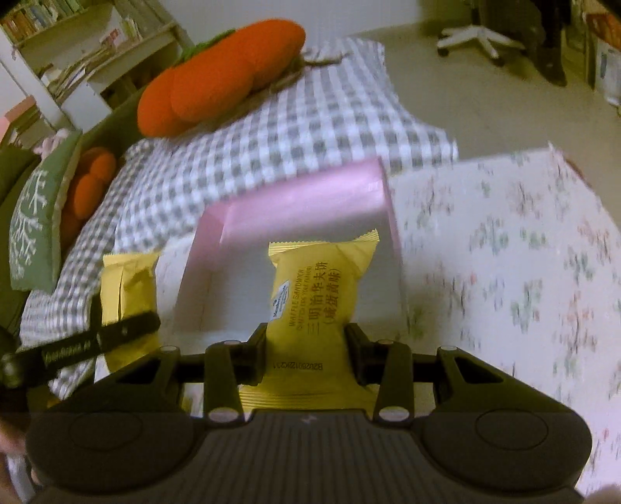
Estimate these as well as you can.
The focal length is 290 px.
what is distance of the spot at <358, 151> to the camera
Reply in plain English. In camera coordinates, the spot at <358, 151> has a depth of 341 millimetres.
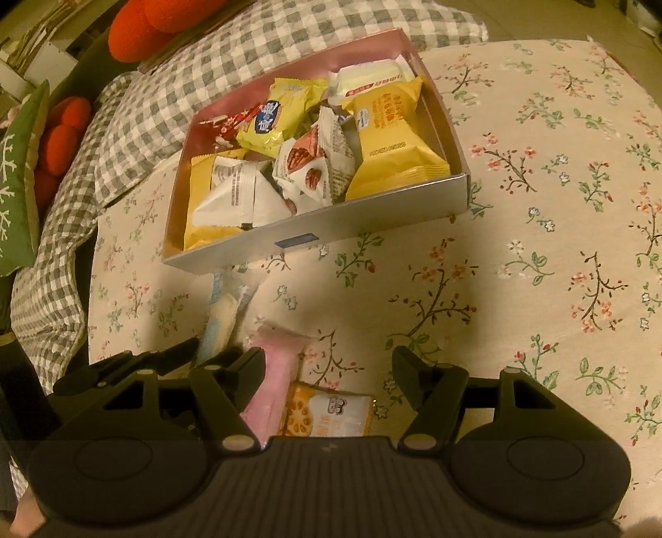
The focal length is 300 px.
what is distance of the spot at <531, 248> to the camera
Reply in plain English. In camera coordinates, the spot at <531, 248> has a depth of 174 millimetres.
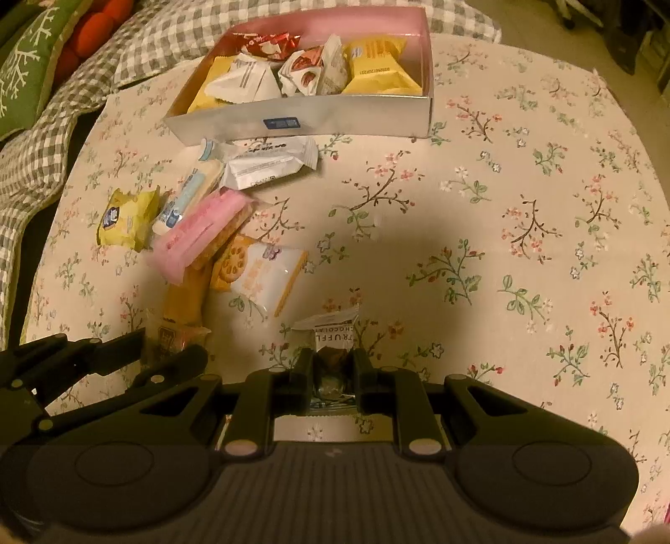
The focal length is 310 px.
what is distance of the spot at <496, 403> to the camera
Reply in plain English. In camera coordinates, the spot at <496, 403> has a depth of 70 millimetres.
